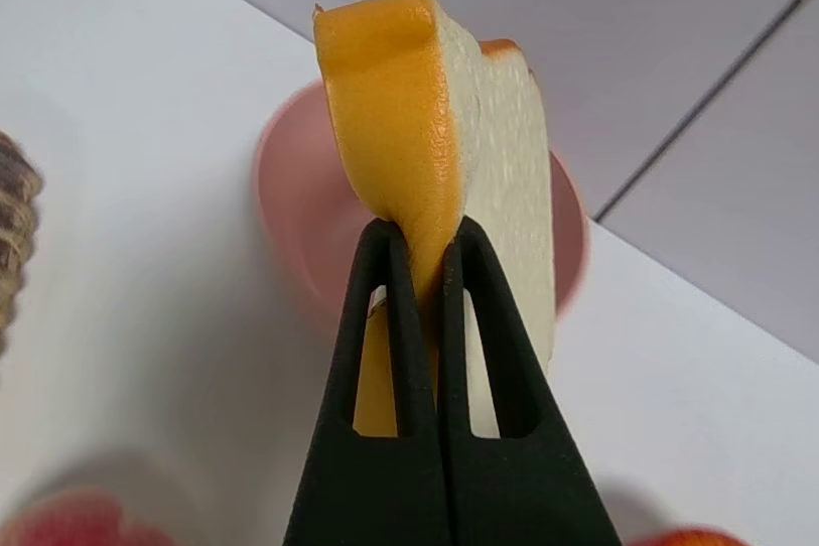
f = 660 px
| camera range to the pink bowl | 34 centimeters |
